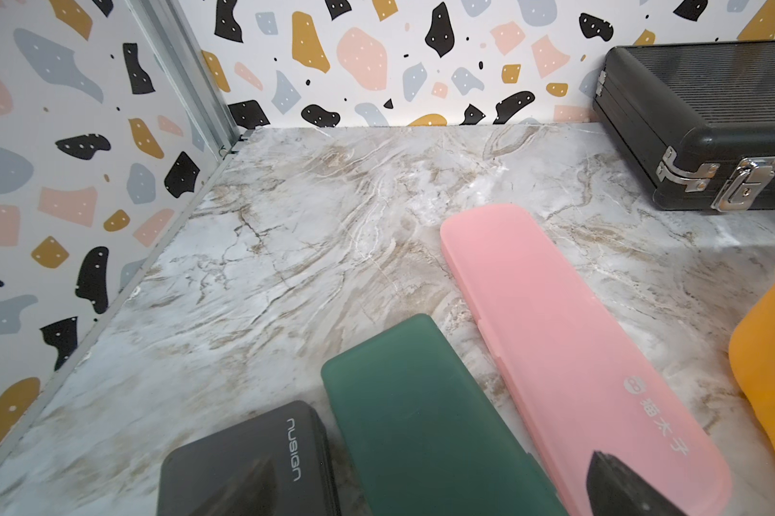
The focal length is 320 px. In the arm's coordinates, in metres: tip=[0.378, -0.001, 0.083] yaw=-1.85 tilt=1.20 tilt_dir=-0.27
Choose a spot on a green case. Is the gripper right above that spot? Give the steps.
Green case: at (461, 496)
Spot straight below the gripper: (437, 509)
Error right in the picture: about 0.010 m
Error up in the picture: about 0.004 m
Picture right, in the arm's axes = (cos(yaw), sin(yaw)) = (cos(-1.85), sin(-1.85)) = (-0.276, -0.961)
Picture up, in the arm's axes = (-sin(yaw), cos(yaw)) = (0.961, -0.276)
Move = error right * picture right + error up * picture up = 0.010 * (-0.276, -0.961) + 0.004 * (0.961, -0.276) = (0.001, -0.011) m
New position = tip + move = (0.378, -0.001) + (0.001, -0.011) = (0.379, -0.012) m
Length of the move = sqrt(0.001^2 + (-0.011)^2) = 0.011 m
Lined up (within 0.02 m)? 0.011 < 0.02, so yes
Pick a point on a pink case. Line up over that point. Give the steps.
Pink case: at (592, 396)
Spot straight below the gripper: (437, 509)
Error right in the picture: about 0.083 m
Error up in the picture: about 0.050 m
Picture right, in the arm's axes = (cos(yaw), sin(yaw)) = (cos(-1.85), sin(-1.85)) = (-0.276, -0.961)
Picture up, in the arm's axes = (-sin(yaw), cos(yaw)) = (0.961, -0.276)
Move = error right * picture right + error up * picture up = 0.083 * (-0.276, -0.961) + 0.050 * (0.961, -0.276) = (0.025, -0.094) m
New position = tip + move = (0.378, -0.001) + (0.025, -0.094) = (0.403, -0.095) m
Length of the move = sqrt(0.025^2 + (-0.094)^2) = 0.097 m
Lined up before the move (within 0.02 m)? 0.097 >= 0.02, so no
